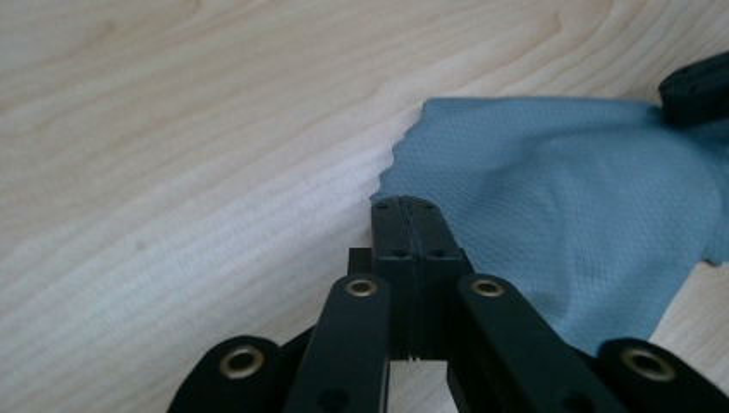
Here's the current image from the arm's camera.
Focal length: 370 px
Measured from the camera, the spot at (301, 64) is 7.2 in away.
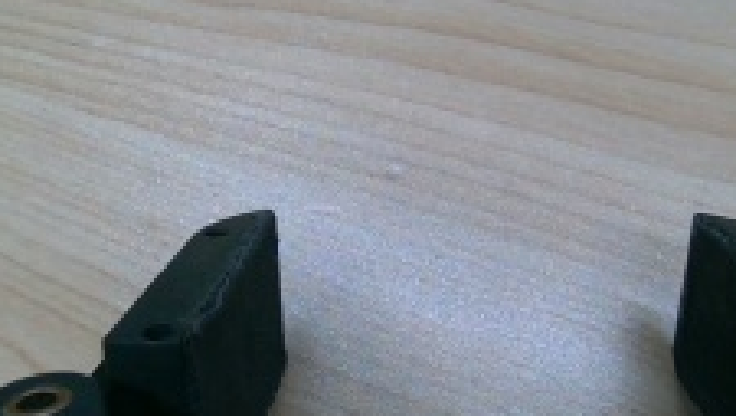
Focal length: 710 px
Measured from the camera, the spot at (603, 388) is 4.0 in away.
